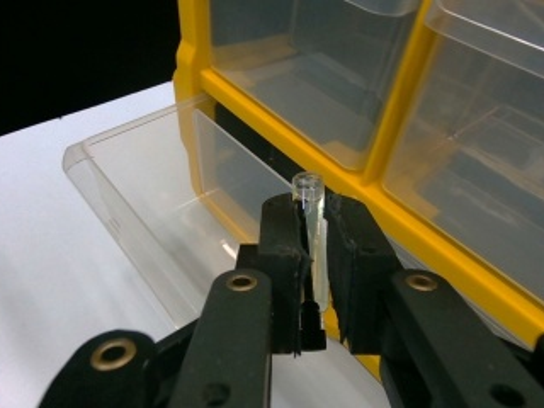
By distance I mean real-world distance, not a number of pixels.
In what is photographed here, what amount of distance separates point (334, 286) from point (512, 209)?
0.071 meters

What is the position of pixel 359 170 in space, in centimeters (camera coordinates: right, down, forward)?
(3.8, -1.4, 16.0)

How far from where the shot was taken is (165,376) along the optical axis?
0.065 m

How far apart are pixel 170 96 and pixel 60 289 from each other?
9.60 inches

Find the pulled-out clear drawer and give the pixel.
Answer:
(150, 211)

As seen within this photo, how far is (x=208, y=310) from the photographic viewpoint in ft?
0.208

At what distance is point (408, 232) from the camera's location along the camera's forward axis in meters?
0.145

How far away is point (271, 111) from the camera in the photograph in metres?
0.188

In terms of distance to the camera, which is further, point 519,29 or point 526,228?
point 526,228

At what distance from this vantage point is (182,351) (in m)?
0.068

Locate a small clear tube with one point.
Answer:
(311,223)

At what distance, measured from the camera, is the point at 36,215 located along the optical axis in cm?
28.6

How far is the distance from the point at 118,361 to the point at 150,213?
20.5 cm

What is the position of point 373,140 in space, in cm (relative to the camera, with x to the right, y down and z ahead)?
(4.1, -2.6, 14.7)

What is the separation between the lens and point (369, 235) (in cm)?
8.3

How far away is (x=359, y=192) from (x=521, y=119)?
0.066m

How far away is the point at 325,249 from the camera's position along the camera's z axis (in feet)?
0.308

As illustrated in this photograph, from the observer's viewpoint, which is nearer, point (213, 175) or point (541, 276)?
point (541, 276)

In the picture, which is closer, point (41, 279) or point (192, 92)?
point (192, 92)
